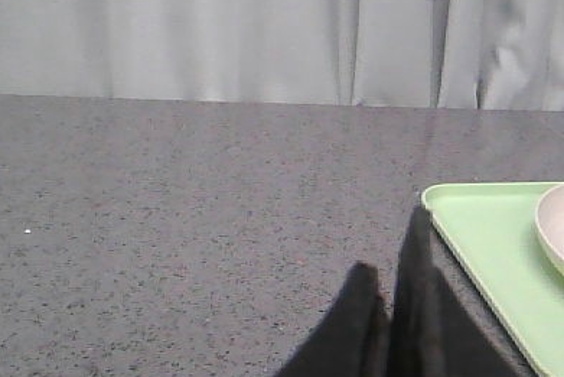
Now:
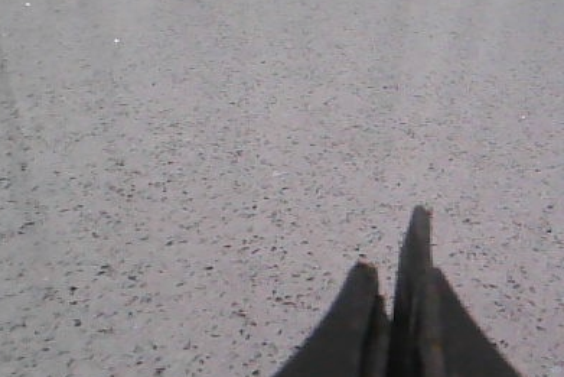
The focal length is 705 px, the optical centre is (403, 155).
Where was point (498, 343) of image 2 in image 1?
out of view
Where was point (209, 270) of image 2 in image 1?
out of view
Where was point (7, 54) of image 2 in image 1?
out of view
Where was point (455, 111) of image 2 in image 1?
[143, 325]
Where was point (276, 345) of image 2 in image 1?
out of view
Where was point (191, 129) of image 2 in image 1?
out of view
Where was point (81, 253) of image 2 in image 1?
out of view
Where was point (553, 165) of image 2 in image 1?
out of view
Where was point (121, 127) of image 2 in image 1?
out of view
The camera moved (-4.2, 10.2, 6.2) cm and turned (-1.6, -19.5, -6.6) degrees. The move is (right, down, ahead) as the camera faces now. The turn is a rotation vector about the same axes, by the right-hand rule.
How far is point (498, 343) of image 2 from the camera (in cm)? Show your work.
Match in image 1: out of view, so can't triangulate
Depth ≈ 22.3 cm
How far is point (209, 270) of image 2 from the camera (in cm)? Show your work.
Match in image 1: out of view, so can't triangulate
Depth ≈ 24.4 cm
